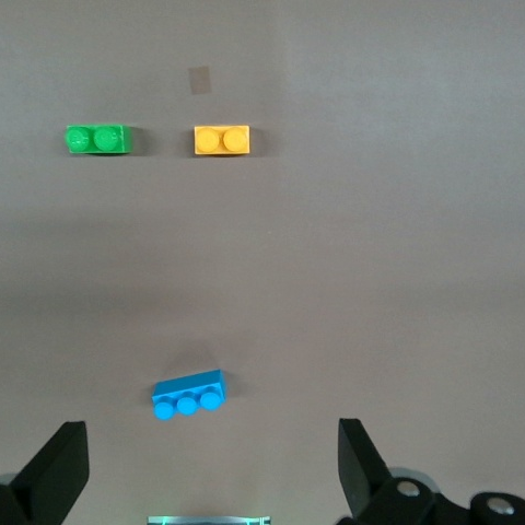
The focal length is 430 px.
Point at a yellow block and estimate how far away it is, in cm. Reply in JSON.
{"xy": [212, 139], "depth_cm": 47.4}
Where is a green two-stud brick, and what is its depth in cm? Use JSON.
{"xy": [83, 137], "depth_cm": 46.2}
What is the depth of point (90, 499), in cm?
65.4
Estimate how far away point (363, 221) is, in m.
0.547
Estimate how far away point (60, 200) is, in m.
0.533
